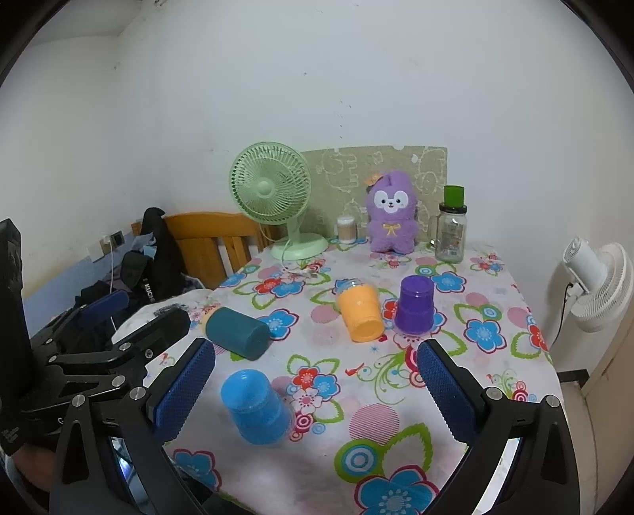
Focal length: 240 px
depth of the surface at (324, 326)
Reply in plain English.
It's about 0.413 m away.
The surface at (505, 185) — depth? Reply in plain English.
Close to 0.512 m.
I'd like to know the distance between the surface at (288, 70) and the surface at (357, 312). Reply in plain English.
0.726 m
